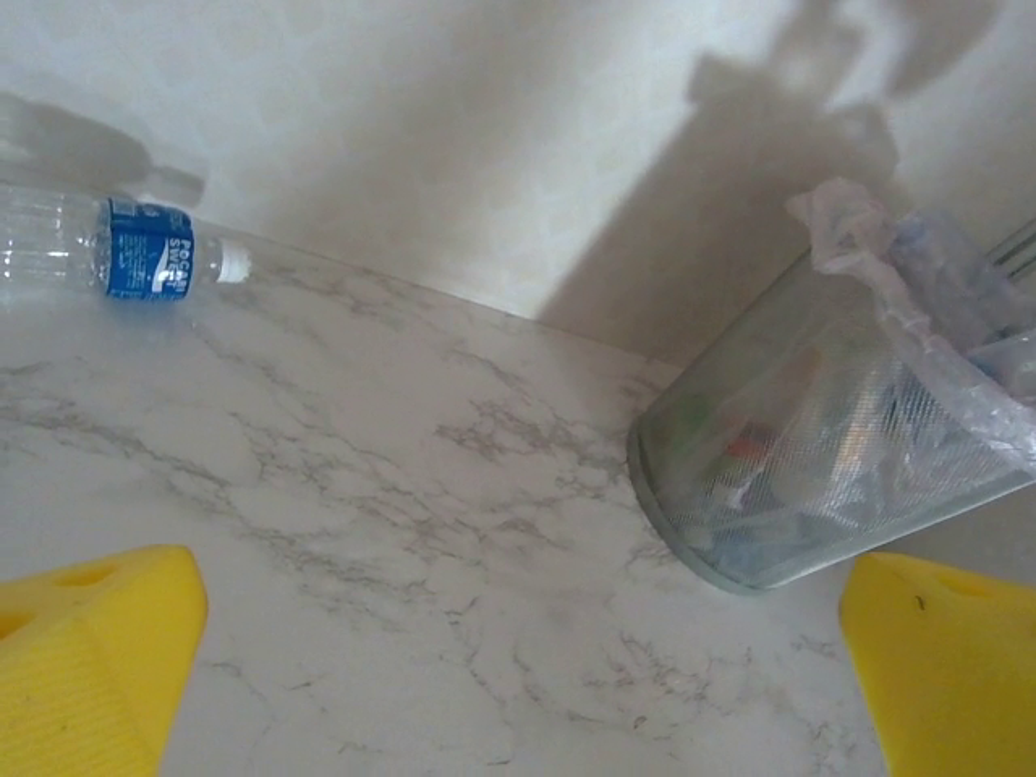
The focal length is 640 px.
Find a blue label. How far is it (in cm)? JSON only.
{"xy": [152, 235], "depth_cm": 39.9}
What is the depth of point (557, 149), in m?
0.51
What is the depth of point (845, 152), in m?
0.56
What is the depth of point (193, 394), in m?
0.42
